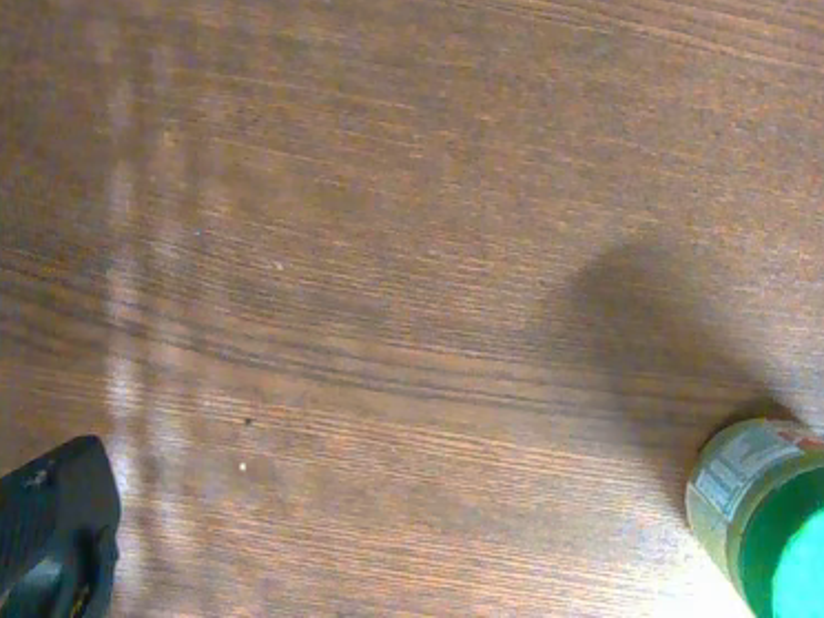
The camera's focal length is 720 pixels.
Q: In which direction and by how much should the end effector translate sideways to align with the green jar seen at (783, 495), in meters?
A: right 0.101
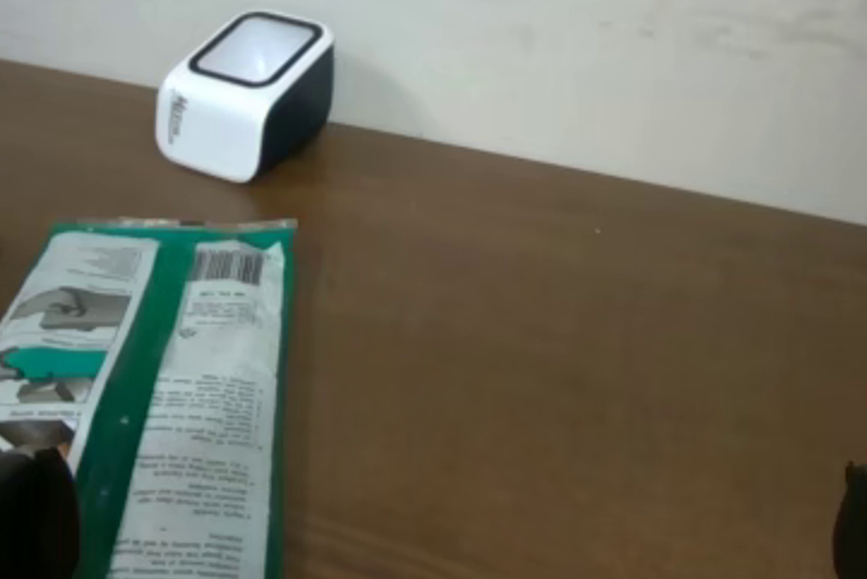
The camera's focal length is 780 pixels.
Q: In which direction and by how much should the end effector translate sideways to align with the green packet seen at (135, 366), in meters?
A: left 0.131
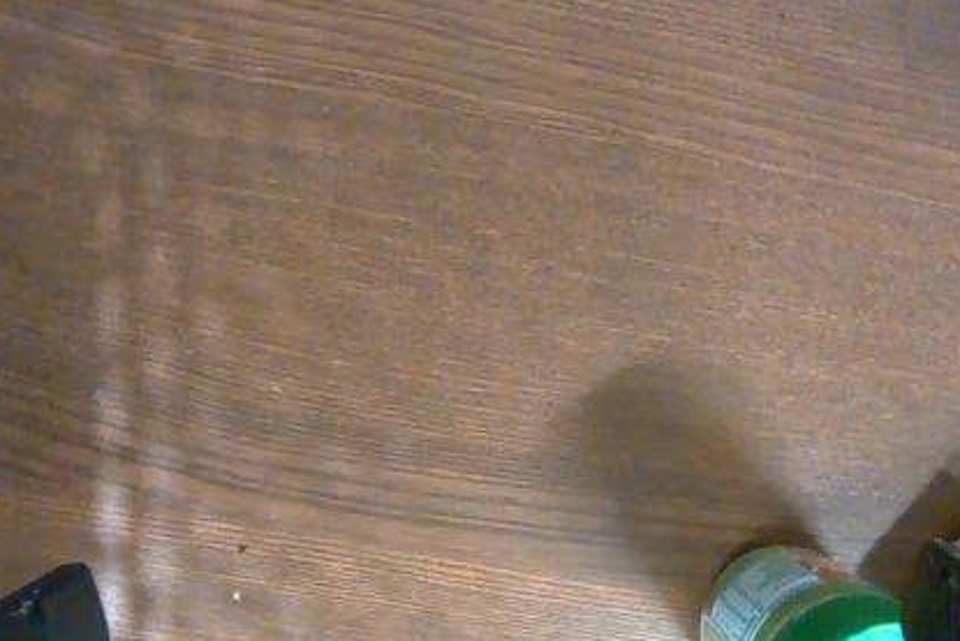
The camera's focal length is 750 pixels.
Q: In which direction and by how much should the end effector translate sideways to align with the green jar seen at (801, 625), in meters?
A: right 0.100
